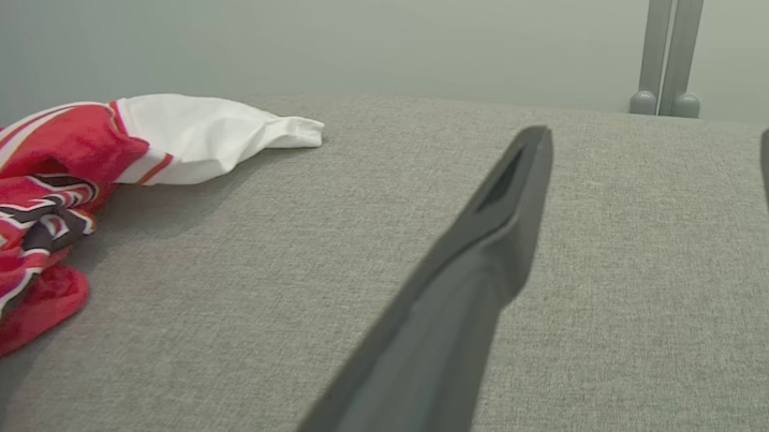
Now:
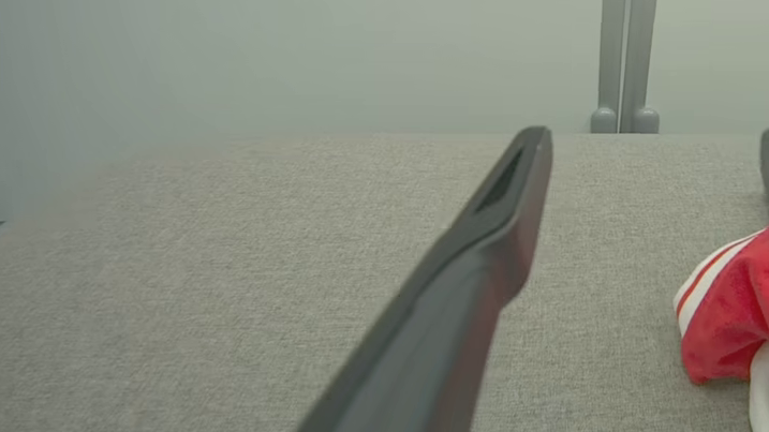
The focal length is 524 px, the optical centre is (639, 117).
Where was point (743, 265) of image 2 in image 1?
out of view
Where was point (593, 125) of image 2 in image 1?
[633, 107]
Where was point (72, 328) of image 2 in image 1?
[111, 270]
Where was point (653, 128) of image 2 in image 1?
[694, 113]
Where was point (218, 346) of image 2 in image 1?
[258, 300]
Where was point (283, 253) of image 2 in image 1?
[327, 210]
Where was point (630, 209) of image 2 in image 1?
[681, 193]
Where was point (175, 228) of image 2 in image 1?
[220, 177]
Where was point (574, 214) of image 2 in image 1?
[624, 194]
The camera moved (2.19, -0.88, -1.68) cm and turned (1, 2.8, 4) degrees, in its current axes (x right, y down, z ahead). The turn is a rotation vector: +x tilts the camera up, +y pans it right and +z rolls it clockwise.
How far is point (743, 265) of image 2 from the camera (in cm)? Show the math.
Match in image 1: out of view, so can't triangulate
Estimated depth ≈ 22.4 cm
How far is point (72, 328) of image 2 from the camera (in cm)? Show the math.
Match in image 1: (111, 270)
Lens distortion: too large to triangulate
Estimated depth ≈ 25.0 cm
